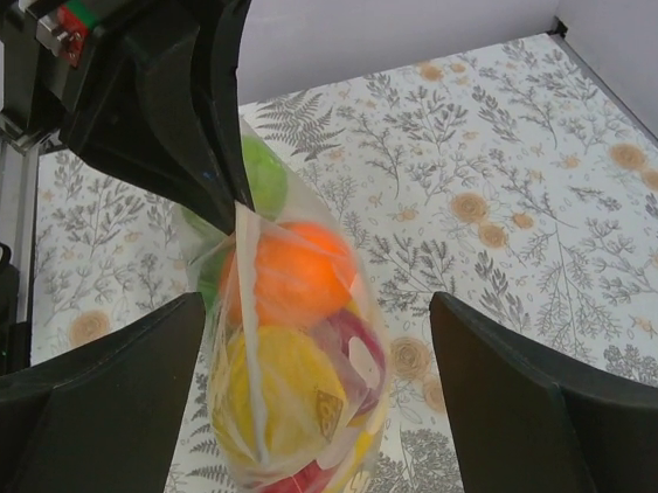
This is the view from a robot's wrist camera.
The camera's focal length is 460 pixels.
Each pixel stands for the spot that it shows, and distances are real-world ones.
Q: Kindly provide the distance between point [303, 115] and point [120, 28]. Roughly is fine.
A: around 48 centimetres
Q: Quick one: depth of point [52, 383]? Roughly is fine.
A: around 7 centimetres
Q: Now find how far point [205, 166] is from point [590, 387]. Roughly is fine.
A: around 15 centimetres
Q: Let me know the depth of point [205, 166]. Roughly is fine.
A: around 18 centimetres
